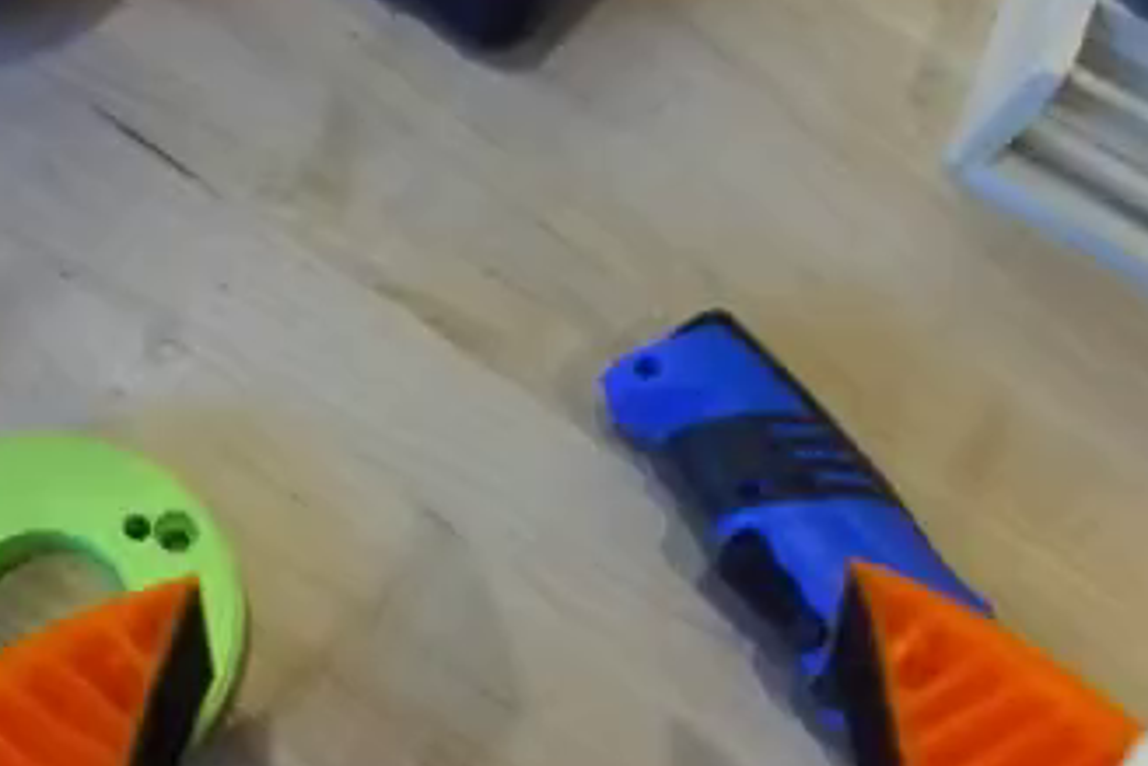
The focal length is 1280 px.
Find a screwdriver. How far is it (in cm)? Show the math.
Position in the image: (792, 522)
Edges: (709, 559), (853, 449)
Apparent span = sqrt((853 - 709)**2 + (559 - 449)**2) = 181 px
Physical span ~ 4.6 cm
Depth = focal length * physical span / apparent span = 1280 * 4.6 / 181 = 32.5 cm
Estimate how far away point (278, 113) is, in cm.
35.6
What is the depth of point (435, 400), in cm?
34.5
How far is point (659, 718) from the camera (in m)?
0.336
